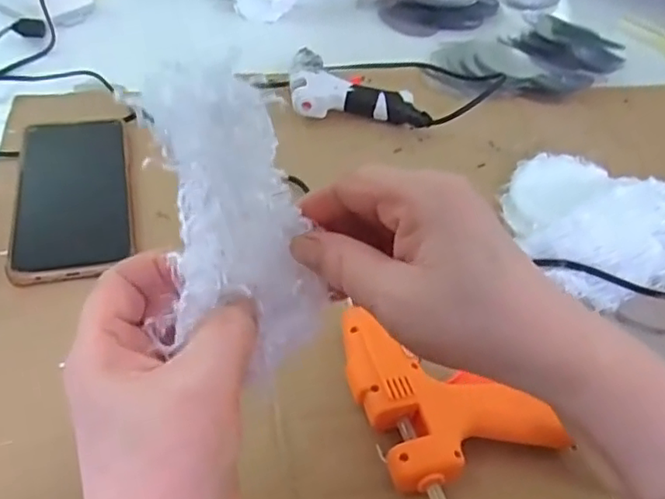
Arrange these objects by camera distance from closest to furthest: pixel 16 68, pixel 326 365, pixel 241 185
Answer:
1. pixel 241 185
2. pixel 326 365
3. pixel 16 68

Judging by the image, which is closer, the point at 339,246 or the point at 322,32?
the point at 339,246

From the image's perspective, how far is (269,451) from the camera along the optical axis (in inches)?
13.17

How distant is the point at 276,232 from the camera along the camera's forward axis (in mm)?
264

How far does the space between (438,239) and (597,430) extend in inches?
3.67

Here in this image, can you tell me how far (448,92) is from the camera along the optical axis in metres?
0.64

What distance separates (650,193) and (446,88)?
24.4 cm

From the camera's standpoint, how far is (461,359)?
9.18 inches

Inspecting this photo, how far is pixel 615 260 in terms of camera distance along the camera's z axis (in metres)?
0.43

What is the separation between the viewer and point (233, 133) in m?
0.24

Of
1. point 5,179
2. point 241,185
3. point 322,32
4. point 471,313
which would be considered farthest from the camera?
point 322,32

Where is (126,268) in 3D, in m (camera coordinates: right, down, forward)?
(-0.083, 0.008, 0.250)

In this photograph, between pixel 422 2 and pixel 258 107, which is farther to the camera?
pixel 422 2

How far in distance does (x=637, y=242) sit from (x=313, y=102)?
28.5 cm

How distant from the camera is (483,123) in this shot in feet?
1.93

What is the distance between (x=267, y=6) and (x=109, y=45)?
184 mm

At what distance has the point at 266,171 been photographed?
0.826 feet

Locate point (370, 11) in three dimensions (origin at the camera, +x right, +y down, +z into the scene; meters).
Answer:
(0.046, -0.293, 0.769)

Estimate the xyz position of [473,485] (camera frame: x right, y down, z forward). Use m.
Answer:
(0.072, 0.121, 0.320)

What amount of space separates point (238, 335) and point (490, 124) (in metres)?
0.43

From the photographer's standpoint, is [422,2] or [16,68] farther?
[422,2]

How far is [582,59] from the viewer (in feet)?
2.23

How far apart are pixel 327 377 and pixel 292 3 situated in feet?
1.76
